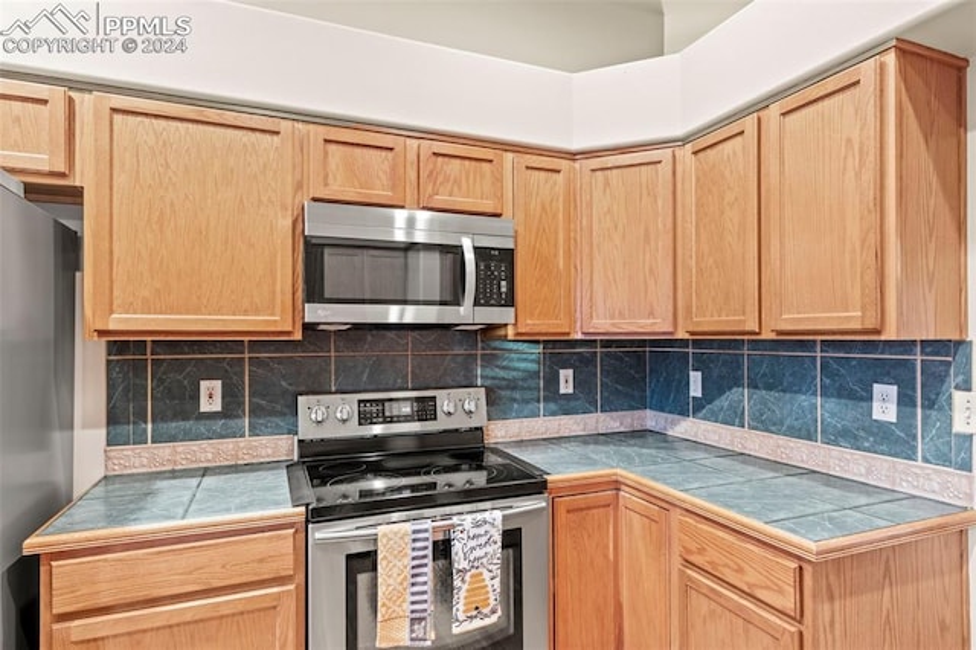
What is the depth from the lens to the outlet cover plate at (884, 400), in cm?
166.5
